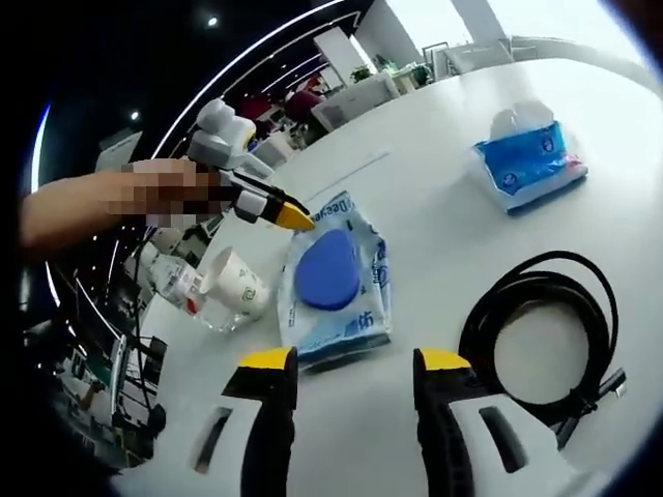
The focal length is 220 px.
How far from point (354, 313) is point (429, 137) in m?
0.374

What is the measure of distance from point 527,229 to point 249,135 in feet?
1.043

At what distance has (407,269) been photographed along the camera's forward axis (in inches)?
8.22

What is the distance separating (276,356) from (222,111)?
25.1 centimetres

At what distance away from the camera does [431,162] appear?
0.312 m

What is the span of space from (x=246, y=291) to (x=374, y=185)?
25.4 cm

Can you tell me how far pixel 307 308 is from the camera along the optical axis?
0.763ft

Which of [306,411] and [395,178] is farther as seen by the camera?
[395,178]

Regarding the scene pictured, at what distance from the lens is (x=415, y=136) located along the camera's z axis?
410 millimetres

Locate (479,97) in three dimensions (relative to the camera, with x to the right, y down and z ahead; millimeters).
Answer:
(359, -430, 415)

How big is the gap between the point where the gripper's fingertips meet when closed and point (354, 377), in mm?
63

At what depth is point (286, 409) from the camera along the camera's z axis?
0.069 meters

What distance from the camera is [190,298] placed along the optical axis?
0.237 metres

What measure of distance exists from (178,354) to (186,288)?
30.9cm

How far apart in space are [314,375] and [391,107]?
0.906m

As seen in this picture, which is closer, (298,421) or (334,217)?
(298,421)

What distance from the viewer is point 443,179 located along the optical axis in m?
0.267

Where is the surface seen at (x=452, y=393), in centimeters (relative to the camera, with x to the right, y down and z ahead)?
(3.8, 5.3, 6.3)

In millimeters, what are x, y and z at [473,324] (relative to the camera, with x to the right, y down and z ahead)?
(88, 51, 132)

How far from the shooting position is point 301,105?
82.49 inches

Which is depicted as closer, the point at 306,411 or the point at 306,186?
the point at 306,411

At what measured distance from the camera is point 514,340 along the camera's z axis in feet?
0.377

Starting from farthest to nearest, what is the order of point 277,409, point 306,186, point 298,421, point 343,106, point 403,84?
point 403,84 > point 343,106 > point 306,186 > point 298,421 > point 277,409

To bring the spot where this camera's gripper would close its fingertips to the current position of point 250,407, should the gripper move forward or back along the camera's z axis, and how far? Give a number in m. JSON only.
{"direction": "back", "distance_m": 0.071}

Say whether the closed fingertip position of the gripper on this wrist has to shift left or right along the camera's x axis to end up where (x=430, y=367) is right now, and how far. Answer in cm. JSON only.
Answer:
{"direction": "right", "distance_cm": 2.4}

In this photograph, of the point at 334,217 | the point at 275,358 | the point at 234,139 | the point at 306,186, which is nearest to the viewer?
the point at 275,358

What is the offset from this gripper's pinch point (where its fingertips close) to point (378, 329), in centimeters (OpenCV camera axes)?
(1.1, 0.6, 3.6)
